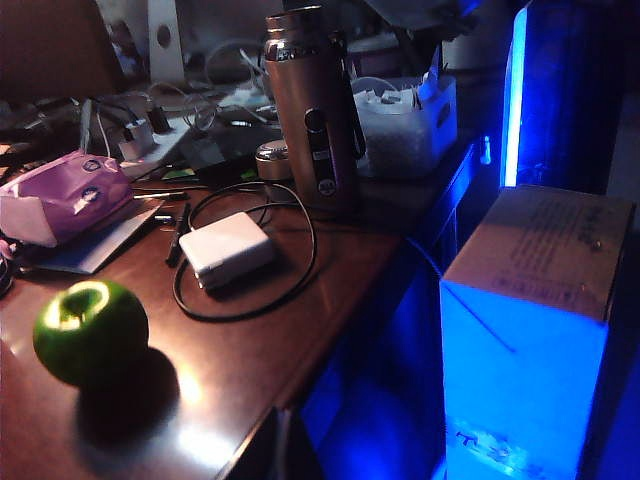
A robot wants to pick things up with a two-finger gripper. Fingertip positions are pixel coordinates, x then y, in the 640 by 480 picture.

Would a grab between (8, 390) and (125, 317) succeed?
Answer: No

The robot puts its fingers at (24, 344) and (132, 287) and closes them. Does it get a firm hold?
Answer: No

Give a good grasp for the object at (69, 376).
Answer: [[33, 370], [148, 305]]

